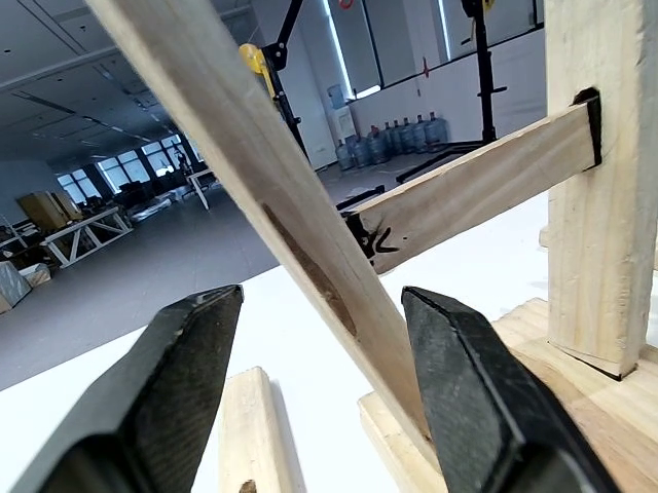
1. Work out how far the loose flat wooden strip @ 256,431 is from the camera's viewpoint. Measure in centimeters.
19.9 centimeters
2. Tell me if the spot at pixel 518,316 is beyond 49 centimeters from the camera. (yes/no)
no
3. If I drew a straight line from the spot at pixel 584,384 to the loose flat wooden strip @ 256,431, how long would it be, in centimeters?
18.6 centimeters
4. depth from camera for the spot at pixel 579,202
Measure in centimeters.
13.9 centimeters
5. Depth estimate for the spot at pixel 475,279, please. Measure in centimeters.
29.7 centimeters
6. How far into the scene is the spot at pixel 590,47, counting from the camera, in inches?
4.4 inches
